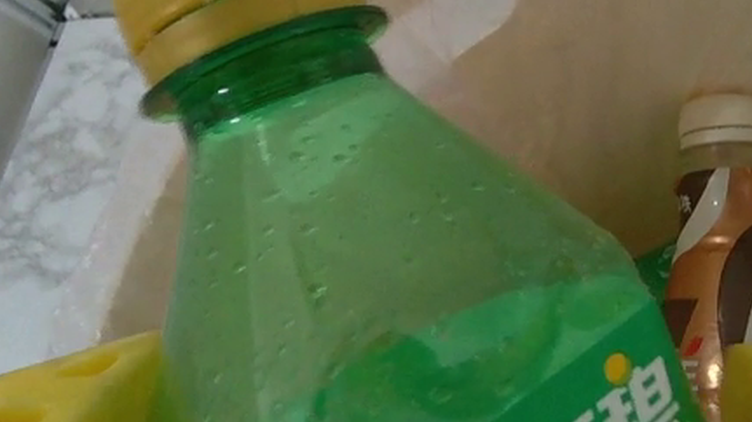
Suppose someone stood far beyond both objects, looking straight back toward the camera. Which would be farther from them, the white cap located at (724, 117) or the green bottle located at (407, 339)? Answer: the green bottle
To stack the green bottle located at (407, 339) on top of the white cap located at (724, 117), which way across the picture must the green bottle located at (407, 339) be moved, right or left? Answer: right
Suppose the white cap located at (724, 117) were carried across to the other side of the gripper. Would the gripper then be to the right of it, as the camera sees it? Answer: yes
